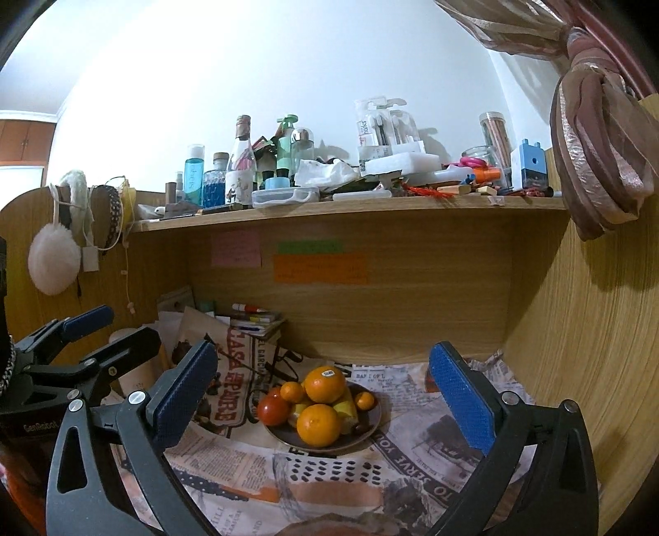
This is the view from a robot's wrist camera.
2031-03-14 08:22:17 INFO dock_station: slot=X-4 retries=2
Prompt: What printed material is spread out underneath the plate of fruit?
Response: Newspaper

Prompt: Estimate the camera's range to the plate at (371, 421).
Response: around 13.7 inches

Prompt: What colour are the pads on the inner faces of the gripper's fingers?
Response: The pads are blue.

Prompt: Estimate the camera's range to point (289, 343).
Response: around 22.8 inches

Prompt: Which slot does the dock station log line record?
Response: Slot X-4

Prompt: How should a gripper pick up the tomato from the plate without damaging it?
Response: Close the fingers slowly around its sides with light pressure, then lift it gently so it doesn't bruise.

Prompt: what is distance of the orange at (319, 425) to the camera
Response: around 11.6 inches

